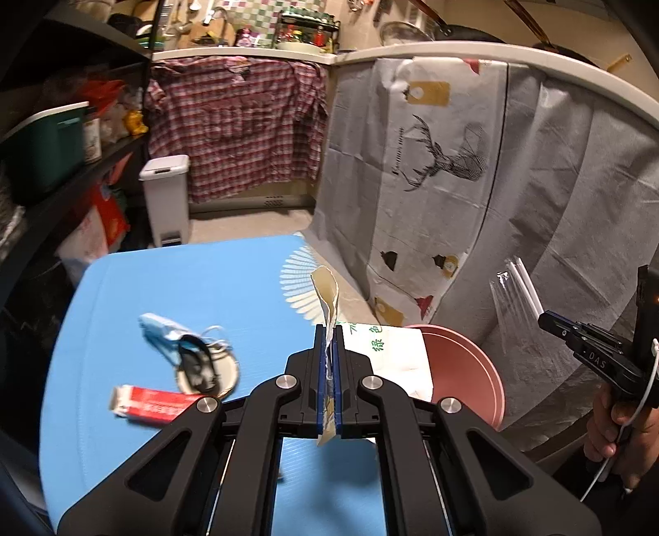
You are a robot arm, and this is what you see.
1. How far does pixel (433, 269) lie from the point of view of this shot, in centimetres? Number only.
58.6
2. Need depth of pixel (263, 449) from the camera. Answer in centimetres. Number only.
4.9
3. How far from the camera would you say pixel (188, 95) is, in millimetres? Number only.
745
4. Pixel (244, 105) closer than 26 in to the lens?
no
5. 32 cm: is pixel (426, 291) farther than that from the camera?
yes
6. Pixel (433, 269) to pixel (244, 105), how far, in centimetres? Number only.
98.2
